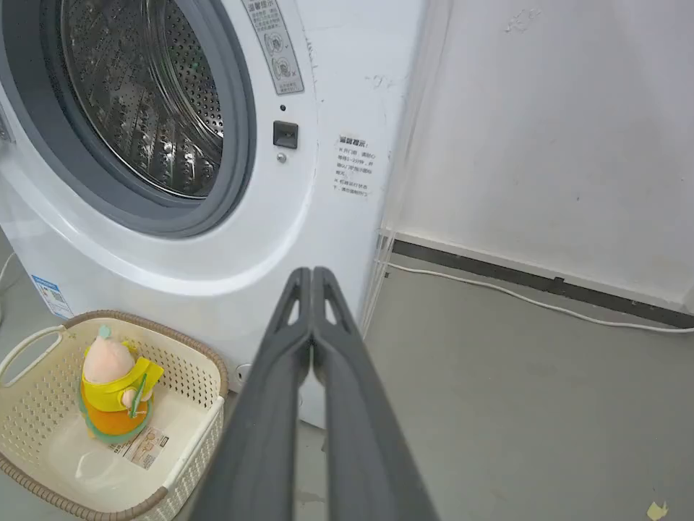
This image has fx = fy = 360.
Which of pixel x=79, y=322 and pixel x=225, y=82 is at the greater distance from the camera? pixel x=79, y=322
Compute the depth of pixel x=622, y=414 in camera coordinates. Answer in centimetres. Roughly is fine. Just the number. 69
From the camera's point of view, is pixel x=228, y=308 more than 100 cm away? Yes or no? no
How much is the distance from pixel x=79, y=322 to pixel x=225, y=82 (centimetres)? Roughly is fine. Just the number. 46
Need depth of pixel x=520, y=296 from the camera. Answer in centimetres. Roughly is fine. Just the number. 89
Pixel x=457, y=286 is how far from the camera (centimetres)? Roughly is fine. Just the number. 91
Would you say pixel x=633, y=154 lies more than 200 cm from where the camera is? Yes or no? no
For the log: distance between pixel x=520, y=296 and pixel x=622, y=414 (centimetres)? Roughly is fine. Just the number. 29
